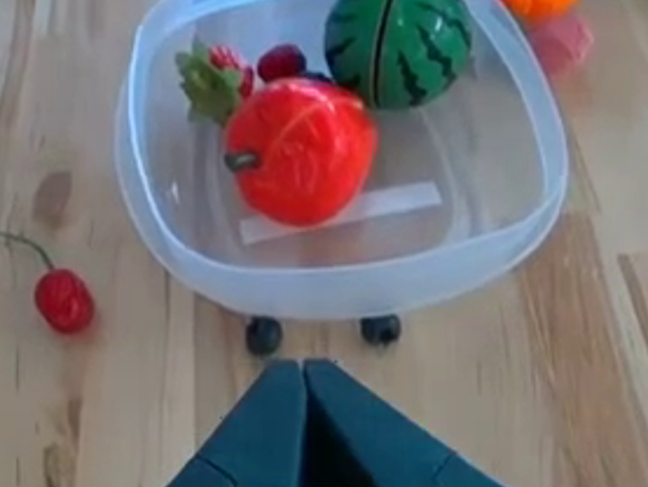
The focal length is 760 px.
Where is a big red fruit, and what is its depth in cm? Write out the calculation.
Position in the image: (298, 148)
Edge pixels: (228, 132), (370, 170)
Apparent span = √((370 − 228)² + (170 − 132)²) = 147 px
Actual span ≈ 6.0 cm
Depth = focal length × actual span ÷ apparent span = 760 × 6.0 ÷ 147 = 31.0 cm
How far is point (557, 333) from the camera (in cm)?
29.8
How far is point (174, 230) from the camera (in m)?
0.34
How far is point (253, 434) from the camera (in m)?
0.08
